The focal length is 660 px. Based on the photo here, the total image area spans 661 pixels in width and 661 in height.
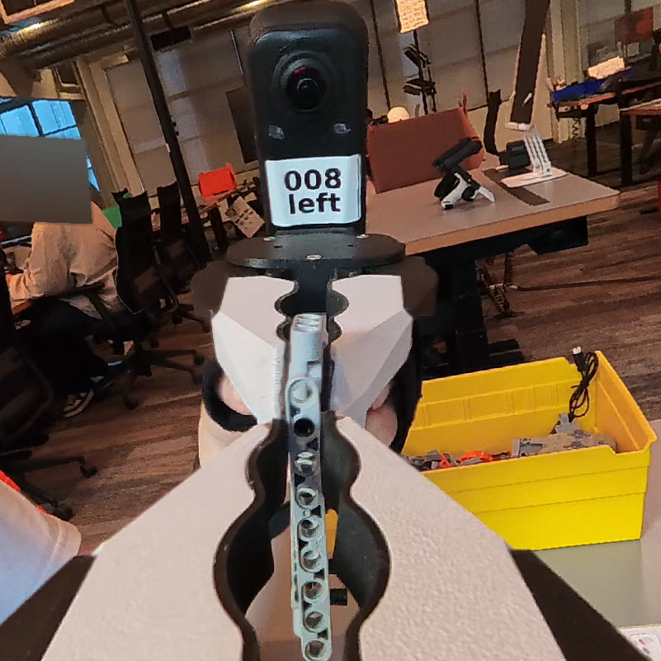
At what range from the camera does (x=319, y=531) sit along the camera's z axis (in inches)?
5.88

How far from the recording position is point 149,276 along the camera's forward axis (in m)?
3.884

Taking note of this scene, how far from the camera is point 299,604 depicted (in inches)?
6.11

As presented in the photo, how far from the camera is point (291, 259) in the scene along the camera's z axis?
0.872 feet

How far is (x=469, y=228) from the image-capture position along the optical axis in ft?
5.700

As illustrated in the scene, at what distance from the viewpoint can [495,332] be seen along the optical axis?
3404 mm

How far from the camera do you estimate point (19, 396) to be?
2595 mm

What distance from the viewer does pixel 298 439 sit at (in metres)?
0.149
